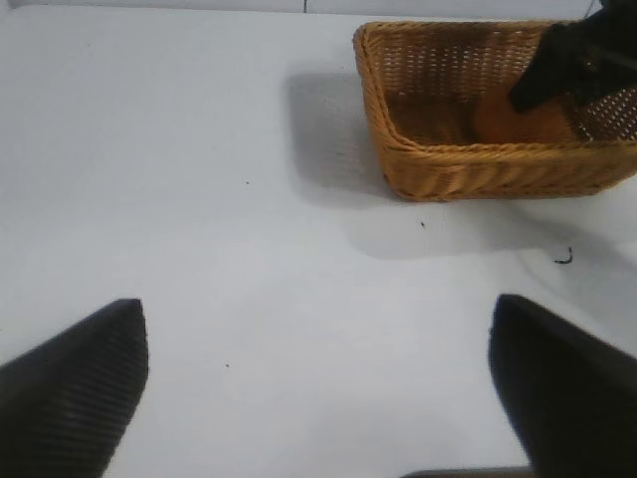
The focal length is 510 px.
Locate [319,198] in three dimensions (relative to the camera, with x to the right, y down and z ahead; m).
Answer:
(-0.004, -0.023, 0.440)

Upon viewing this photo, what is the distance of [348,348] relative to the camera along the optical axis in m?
0.360

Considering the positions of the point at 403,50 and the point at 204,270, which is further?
the point at 403,50

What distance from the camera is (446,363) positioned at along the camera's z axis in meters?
0.361

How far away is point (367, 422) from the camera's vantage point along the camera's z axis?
1.090ft

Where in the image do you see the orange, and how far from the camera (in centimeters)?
(518, 121), 45.0 centimeters

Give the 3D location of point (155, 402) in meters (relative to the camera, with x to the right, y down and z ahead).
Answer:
(-0.108, 0.113, 0.330)

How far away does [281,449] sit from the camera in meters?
0.319

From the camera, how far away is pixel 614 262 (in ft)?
1.402

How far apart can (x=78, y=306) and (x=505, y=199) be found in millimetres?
353

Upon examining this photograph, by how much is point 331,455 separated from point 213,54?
0.416 m

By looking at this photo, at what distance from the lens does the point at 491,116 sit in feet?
1.547

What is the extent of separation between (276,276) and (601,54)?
0.277 meters

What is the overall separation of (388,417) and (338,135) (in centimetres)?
26.3

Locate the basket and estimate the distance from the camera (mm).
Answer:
(398, 149), 371 mm

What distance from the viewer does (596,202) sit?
0.465m

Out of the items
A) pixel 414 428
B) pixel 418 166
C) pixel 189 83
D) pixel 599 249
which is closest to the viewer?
pixel 414 428

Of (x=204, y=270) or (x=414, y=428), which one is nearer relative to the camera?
(x=414, y=428)

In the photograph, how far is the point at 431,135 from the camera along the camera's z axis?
49.7 cm
